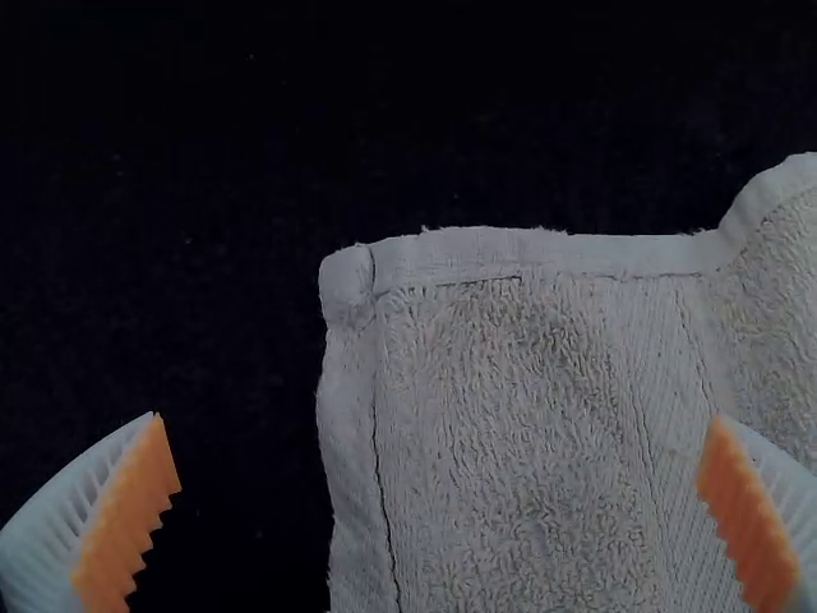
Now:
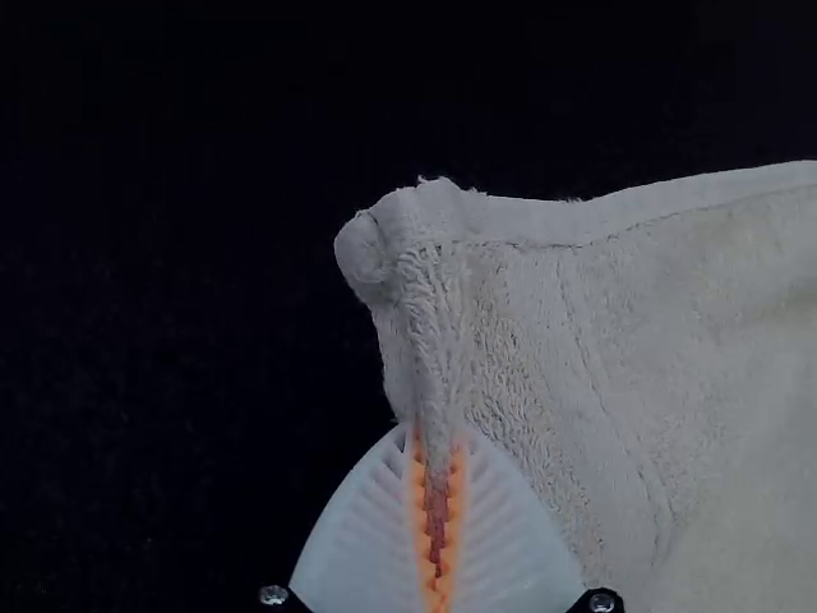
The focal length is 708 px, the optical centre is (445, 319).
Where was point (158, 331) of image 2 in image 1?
[116, 325]
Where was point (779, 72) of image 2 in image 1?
out of view
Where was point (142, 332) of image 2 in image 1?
[94, 329]
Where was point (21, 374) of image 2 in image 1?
out of view
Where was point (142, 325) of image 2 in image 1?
[94, 317]
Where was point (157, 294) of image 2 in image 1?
[115, 270]
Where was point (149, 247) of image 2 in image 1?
[107, 202]
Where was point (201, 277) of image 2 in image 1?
[175, 241]
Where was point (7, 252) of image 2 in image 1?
out of view
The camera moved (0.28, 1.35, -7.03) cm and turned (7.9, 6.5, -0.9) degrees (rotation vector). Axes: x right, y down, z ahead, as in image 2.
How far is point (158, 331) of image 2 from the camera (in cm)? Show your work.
Match in image 1: (116, 325)
Lens distortion: too large to triangulate
Depth by eye ≈ 18.8 cm
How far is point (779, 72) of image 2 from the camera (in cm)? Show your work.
Match in image 1: out of view, so can't triangulate
Depth by eye ≈ 33.4 cm
